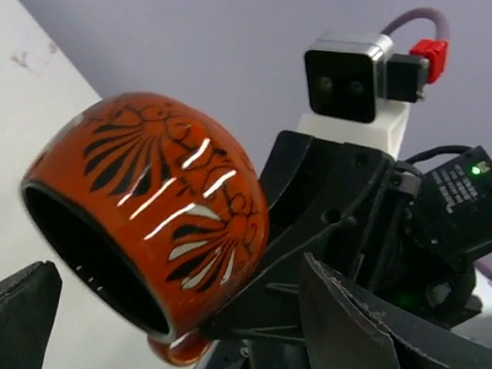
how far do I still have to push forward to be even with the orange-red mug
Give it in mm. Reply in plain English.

16 millimeters in the pointing direction.

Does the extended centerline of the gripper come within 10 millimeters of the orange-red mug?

No

